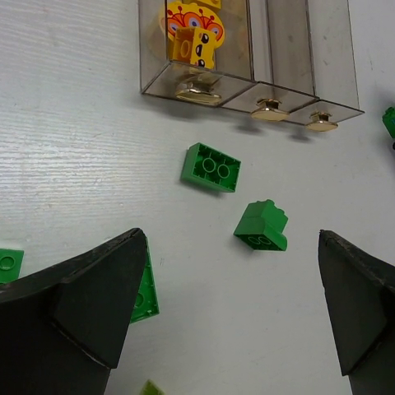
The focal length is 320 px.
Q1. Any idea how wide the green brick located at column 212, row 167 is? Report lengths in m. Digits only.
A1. 0.035

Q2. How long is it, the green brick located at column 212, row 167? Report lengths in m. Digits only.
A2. 0.053

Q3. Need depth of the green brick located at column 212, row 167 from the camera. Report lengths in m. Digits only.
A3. 0.295

